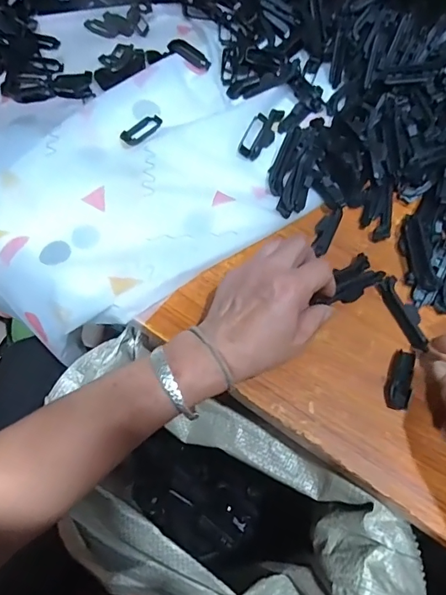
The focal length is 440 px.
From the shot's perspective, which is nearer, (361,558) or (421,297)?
(361,558)

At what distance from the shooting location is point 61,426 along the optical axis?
1.038 feet

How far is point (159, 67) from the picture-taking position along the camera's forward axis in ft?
1.74

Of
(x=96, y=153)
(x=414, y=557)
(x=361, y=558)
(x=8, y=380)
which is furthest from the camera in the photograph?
(x=8, y=380)

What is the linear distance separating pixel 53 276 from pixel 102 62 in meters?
0.31

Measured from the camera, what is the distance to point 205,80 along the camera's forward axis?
0.54 meters

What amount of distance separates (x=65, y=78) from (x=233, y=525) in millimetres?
639

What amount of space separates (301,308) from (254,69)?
1.173 feet

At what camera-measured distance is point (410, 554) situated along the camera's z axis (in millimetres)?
398

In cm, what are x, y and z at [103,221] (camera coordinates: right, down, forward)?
(-12.4, -7.9, 45.5)

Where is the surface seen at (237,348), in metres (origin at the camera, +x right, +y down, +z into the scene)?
(0.011, 0.038, 0.330)

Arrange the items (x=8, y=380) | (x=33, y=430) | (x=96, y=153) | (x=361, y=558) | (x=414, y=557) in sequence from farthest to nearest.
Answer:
(x=8, y=380), (x=96, y=153), (x=414, y=557), (x=361, y=558), (x=33, y=430)

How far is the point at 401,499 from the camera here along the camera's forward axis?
34.8 cm

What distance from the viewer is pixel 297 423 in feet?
1.23

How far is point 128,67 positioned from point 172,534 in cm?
61.9

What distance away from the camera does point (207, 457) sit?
0.69m

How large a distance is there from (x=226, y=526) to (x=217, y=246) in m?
0.40

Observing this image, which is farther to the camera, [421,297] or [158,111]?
[158,111]

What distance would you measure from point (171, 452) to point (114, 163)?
1.427ft

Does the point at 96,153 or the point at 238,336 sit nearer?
the point at 238,336

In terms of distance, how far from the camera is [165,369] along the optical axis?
325 mm

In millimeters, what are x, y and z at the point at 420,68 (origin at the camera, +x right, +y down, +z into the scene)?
(208, -242, 463)

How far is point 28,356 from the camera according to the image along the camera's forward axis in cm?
55.0
